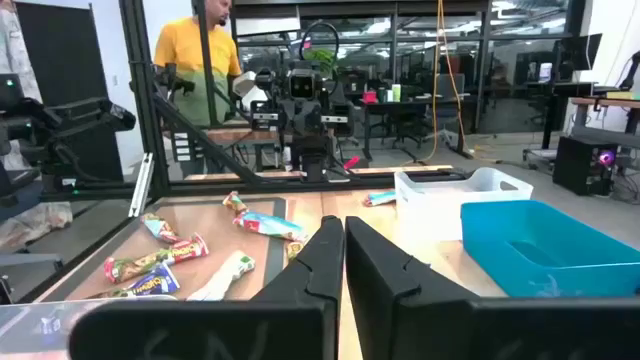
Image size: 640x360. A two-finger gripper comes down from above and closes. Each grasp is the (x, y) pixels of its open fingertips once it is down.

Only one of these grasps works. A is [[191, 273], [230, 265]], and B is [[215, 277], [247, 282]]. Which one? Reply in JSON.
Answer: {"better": "B", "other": "finger_hits_object"}

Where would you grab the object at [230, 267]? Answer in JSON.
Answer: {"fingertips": [[208, 275], [253, 285]]}

